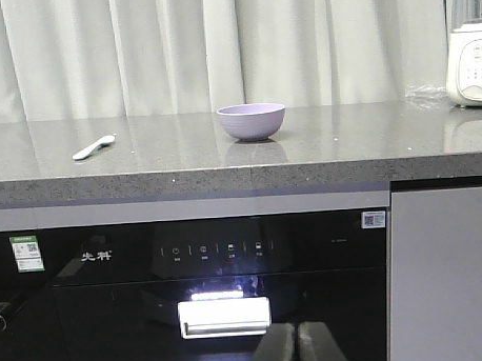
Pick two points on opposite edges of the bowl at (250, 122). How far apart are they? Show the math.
Real size ≈ 11.1 cm
Edges: (221, 122), (281, 122)
Apparent size = 281 − 221 = 60 px
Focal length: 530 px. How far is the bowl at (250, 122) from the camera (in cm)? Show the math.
Distance from the camera = focal length × real size ÷ apparent size = 530 × 11.1 ÷ 60 = 98.0 cm
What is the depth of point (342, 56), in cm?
140.0
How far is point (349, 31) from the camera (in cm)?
137.3
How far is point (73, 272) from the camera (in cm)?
91.4
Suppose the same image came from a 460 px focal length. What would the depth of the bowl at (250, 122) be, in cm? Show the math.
Distance from the camera = focal length × real size ÷ apparent size = 460 × 11.1 ÷ 60 = 85.1 cm
